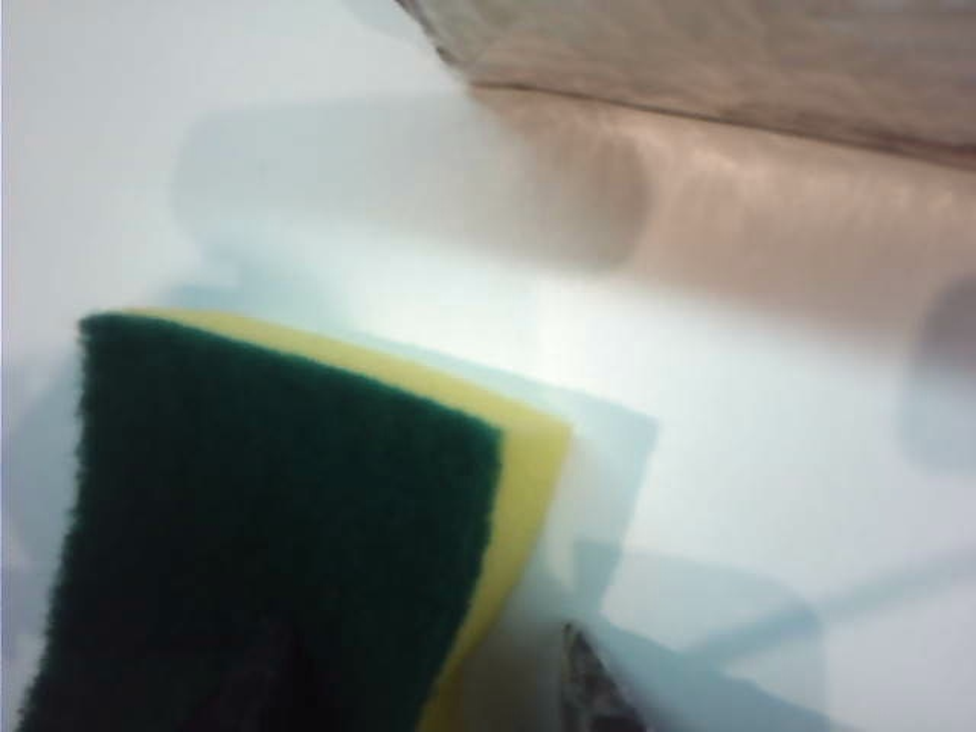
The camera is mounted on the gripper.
1. The sponge is to the right of the end effector, true?
No
2. In image space from the wrist cam, does the gripper go up or down toward the sponge? Tell me briefly.
It has to go up to point at the sponge.
3. From the camera, how far is the sponge? Answer in m. Tell me briefly.
Approximately 0.086 meters.
